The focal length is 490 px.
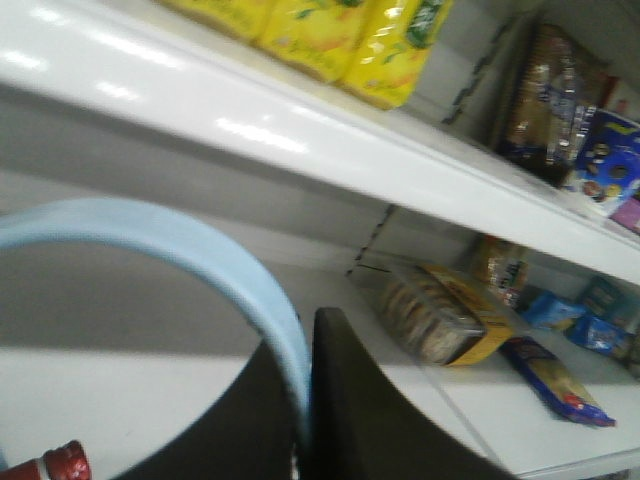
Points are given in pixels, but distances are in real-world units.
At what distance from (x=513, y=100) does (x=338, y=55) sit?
46.2 cm

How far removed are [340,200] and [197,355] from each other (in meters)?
0.331

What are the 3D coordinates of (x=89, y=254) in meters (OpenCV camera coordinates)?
(-0.237, 0.038, 0.547)

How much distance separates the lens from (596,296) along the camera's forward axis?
1048 mm

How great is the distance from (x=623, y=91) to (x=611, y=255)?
399 mm

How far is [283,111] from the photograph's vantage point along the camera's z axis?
0.212 m

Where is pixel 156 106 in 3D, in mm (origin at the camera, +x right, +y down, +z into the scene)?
(-56, -43, 186)

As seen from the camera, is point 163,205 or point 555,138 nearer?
point 163,205

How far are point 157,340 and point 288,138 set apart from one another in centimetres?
34.5

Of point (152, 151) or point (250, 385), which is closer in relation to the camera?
point (250, 385)

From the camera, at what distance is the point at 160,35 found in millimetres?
182

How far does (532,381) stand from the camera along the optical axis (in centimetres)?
81.8

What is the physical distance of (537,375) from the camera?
0.811 metres

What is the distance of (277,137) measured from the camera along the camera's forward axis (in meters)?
0.216

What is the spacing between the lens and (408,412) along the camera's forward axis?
0.076 m

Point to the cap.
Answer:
[66,462]

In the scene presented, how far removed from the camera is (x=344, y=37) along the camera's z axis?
0.974 feet

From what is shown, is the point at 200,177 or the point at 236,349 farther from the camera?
the point at 200,177
